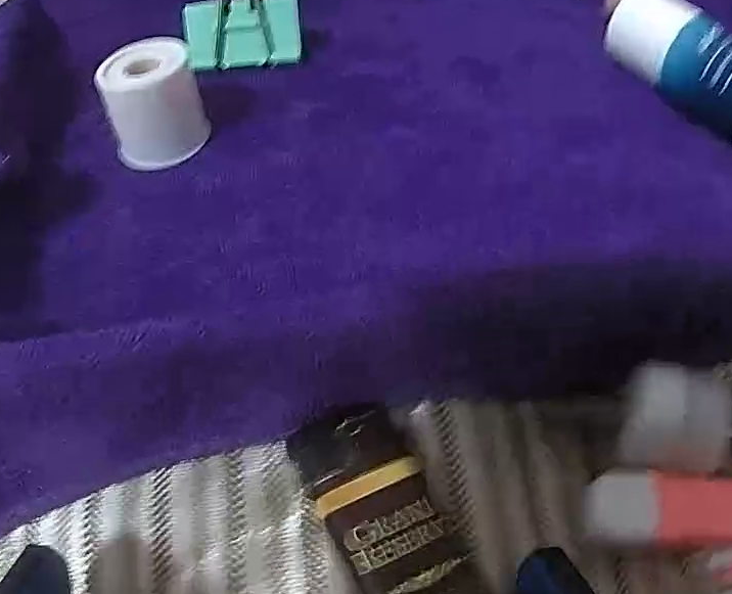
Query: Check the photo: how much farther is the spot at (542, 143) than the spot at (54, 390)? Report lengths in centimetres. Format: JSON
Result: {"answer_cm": 8.5}
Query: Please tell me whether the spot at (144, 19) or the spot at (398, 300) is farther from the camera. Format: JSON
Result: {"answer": "spot at (144, 19)"}
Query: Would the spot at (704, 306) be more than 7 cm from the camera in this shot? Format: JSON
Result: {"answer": true}
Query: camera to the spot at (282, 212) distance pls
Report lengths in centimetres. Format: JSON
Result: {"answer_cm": 16.8}
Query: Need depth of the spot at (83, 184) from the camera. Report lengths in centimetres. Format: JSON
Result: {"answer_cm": 18.0}
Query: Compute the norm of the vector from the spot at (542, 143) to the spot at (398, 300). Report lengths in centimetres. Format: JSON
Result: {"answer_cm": 10.7}
